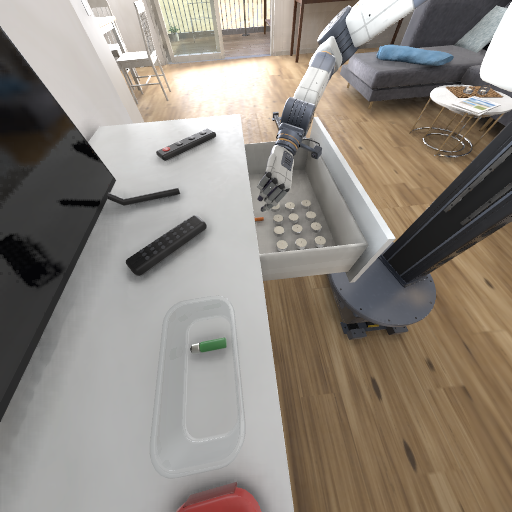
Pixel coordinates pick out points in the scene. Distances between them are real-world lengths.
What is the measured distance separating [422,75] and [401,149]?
3.167ft

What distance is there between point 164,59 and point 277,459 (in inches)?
228.51

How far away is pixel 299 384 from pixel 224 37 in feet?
25.473

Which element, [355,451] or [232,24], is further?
[232,24]

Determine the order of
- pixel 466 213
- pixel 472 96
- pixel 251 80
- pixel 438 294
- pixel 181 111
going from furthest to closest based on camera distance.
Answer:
pixel 251 80 → pixel 181 111 → pixel 472 96 → pixel 438 294 → pixel 466 213

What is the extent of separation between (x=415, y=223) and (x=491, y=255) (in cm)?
102.9

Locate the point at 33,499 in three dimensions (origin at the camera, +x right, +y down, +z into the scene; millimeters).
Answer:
(-236, 259, 201)

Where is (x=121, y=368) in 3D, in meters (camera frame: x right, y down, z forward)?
(-0.188, 0.157, 0.264)

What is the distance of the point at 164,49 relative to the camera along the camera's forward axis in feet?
12.288

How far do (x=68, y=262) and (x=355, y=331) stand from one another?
3.540 feet

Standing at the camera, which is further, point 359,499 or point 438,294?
point 438,294

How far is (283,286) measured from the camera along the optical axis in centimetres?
114.9

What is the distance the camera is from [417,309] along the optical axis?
31.14 inches

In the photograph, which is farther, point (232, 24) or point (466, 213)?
point (232, 24)

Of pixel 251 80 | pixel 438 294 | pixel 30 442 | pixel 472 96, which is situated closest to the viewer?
pixel 30 442

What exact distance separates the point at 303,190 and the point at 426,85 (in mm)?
2745

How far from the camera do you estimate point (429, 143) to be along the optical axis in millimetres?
1930

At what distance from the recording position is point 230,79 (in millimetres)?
3227

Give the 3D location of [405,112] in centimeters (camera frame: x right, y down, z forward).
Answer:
(182.9, -175.6, 231.9)

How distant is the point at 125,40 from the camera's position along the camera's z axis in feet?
11.595

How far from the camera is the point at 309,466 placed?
738 millimetres

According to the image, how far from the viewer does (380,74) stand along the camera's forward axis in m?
2.005

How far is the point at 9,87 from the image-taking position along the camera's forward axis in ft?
0.821
